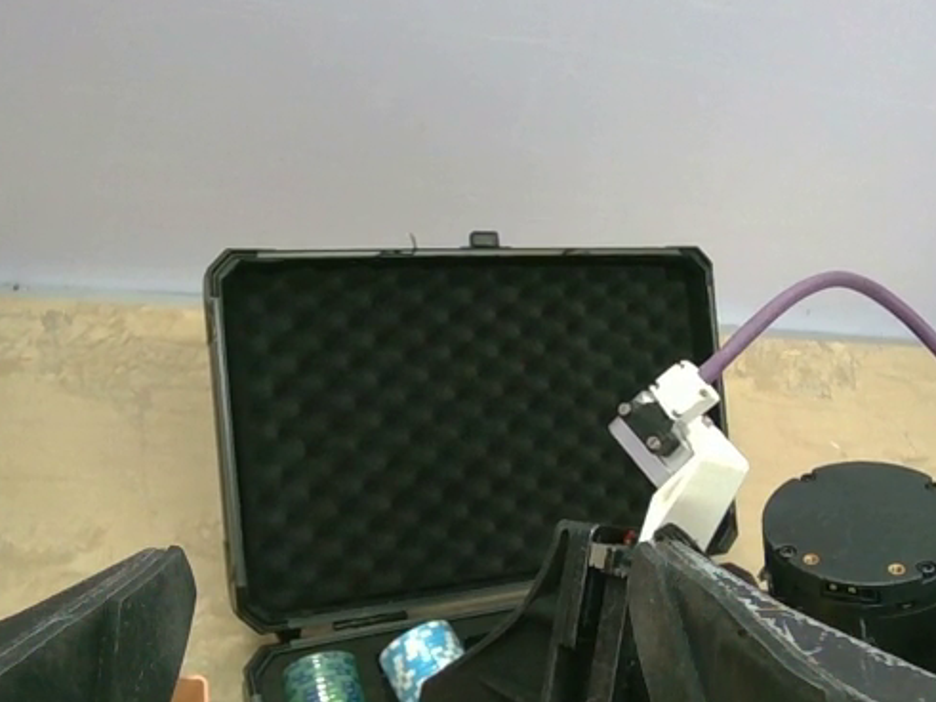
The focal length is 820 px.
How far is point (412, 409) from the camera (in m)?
0.496
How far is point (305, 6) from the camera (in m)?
0.551
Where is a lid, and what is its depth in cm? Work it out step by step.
Pixel: (429, 369)
Edges: (455, 250), (482, 595)
Size in pixels = sqrt((482 - 455)^2 + (595 - 250)^2) = 346 px
Physical size ≈ 20.8 cm
Depth = focal length * physical size / size in pixels = 820 * 20.8 / 346 = 49.3 cm
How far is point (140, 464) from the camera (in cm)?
55.9
